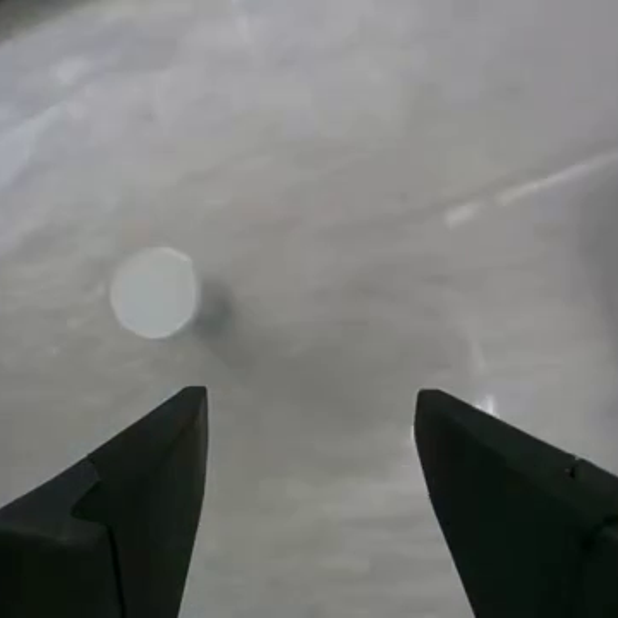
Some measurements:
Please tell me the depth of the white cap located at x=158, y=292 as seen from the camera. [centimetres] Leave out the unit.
16.3
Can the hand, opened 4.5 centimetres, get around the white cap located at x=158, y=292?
yes
